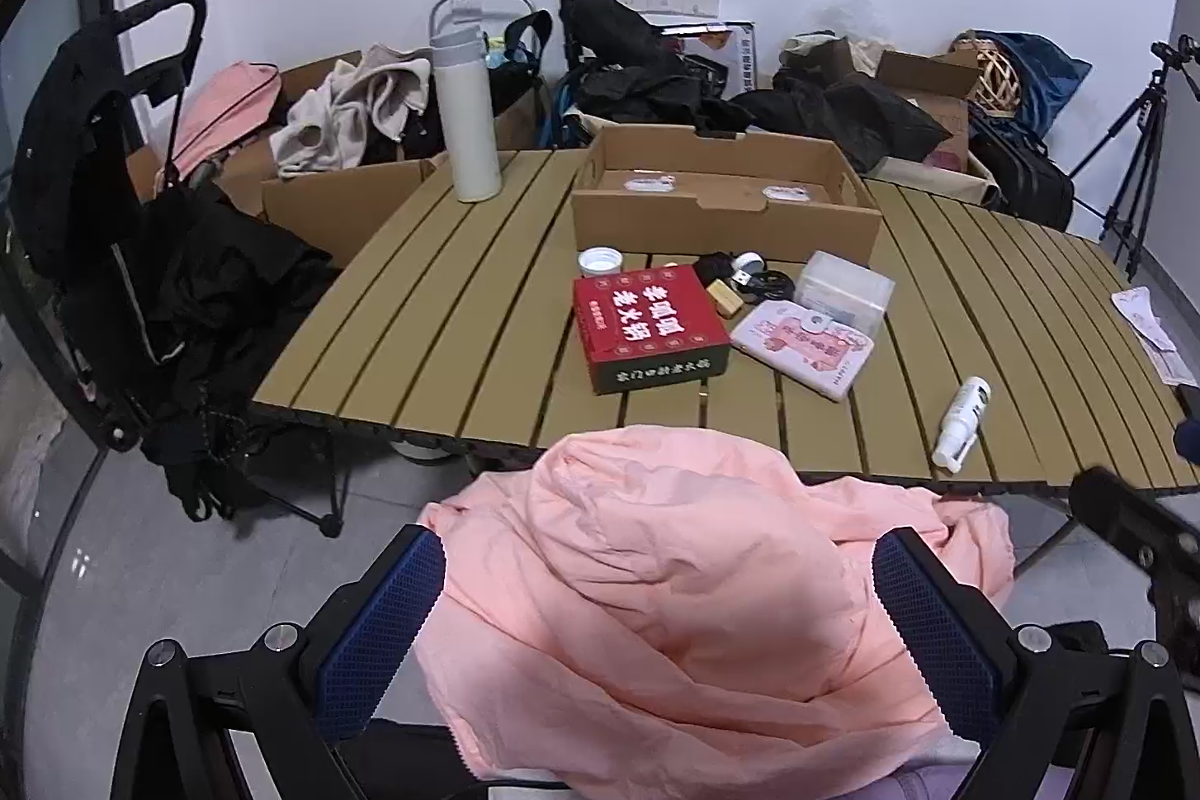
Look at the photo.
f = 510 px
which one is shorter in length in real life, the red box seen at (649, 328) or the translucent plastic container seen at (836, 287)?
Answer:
translucent plastic container
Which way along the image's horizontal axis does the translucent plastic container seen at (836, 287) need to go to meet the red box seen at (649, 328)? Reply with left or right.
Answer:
left
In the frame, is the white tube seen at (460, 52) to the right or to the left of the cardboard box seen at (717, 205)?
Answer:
left
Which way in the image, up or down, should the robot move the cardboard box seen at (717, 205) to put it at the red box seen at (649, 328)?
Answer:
down
